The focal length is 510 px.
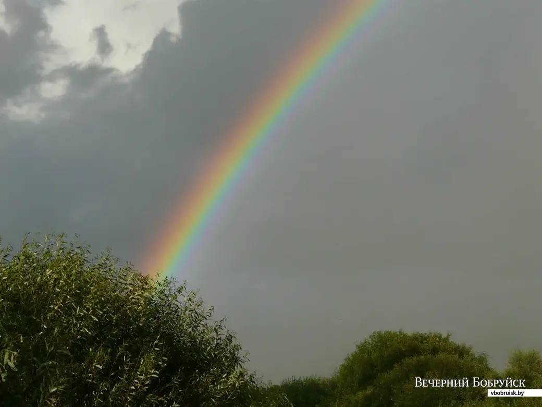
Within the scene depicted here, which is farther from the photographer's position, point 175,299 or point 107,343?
point 175,299

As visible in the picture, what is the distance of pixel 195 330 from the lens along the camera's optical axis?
19.9 metres

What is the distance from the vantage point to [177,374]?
17.0 metres

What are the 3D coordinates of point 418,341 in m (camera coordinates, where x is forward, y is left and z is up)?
(50.75, -14.56, -13.59)

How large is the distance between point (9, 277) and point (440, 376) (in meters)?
39.6

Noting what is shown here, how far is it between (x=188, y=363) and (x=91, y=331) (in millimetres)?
4432

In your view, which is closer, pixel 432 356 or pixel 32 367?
pixel 32 367

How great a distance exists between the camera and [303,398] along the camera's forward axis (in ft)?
197

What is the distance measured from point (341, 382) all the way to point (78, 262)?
41322mm

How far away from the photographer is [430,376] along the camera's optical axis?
4497 cm

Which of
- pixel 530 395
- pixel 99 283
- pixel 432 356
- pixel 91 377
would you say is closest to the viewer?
pixel 91 377

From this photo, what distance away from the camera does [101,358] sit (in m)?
14.4

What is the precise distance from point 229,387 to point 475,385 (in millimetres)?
33365

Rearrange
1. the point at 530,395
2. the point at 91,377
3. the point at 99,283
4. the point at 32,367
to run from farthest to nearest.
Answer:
the point at 530,395
the point at 99,283
the point at 91,377
the point at 32,367

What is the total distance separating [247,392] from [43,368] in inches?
341

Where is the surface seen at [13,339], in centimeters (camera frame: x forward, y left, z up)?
(1165, 582, -308)

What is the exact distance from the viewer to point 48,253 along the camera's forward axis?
691 inches

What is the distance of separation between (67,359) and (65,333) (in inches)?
27.6

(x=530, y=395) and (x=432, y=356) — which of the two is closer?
(x=530, y=395)

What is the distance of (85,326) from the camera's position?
15070 millimetres

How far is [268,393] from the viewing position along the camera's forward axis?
2034 centimetres

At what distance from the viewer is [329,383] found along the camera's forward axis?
61.5 meters

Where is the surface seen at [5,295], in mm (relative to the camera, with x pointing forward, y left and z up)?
(14219, 7318, -2540)
